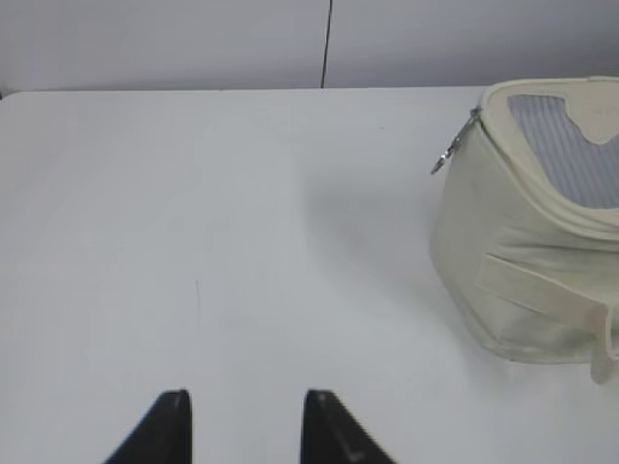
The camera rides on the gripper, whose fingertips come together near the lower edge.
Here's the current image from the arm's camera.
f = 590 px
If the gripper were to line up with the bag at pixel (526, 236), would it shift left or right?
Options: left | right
right
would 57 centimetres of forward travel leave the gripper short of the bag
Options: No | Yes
No
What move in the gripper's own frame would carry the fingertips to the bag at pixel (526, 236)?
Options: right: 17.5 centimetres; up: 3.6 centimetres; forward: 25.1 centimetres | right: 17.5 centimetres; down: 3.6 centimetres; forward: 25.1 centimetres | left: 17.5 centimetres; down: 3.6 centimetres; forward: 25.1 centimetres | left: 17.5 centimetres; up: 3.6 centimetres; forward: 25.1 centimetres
right: 17.5 centimetres; down: 3.6 centimetres; forward: 25.1 centimetres
